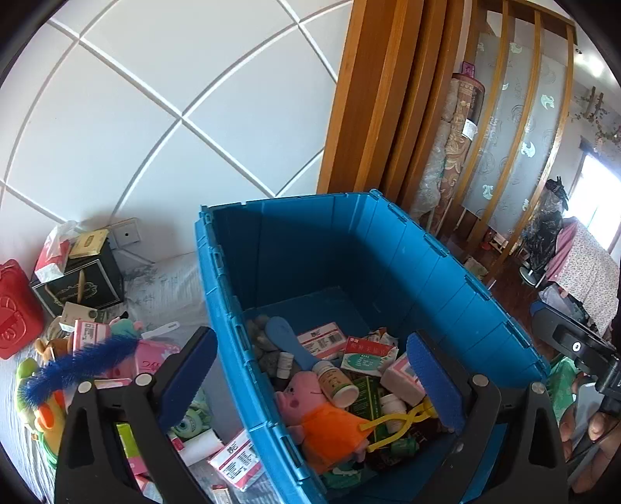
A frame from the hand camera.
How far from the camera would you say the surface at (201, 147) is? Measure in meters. roughly 0.547 meters
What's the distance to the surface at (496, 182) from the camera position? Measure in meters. roughly 0.983 meters
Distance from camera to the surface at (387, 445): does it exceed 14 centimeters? yes
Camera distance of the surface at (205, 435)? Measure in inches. roughly 12.7 inches
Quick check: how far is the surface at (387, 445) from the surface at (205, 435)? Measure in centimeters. roughly 33.5 centimeters
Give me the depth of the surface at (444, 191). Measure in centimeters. roughly 105.9 centimeters
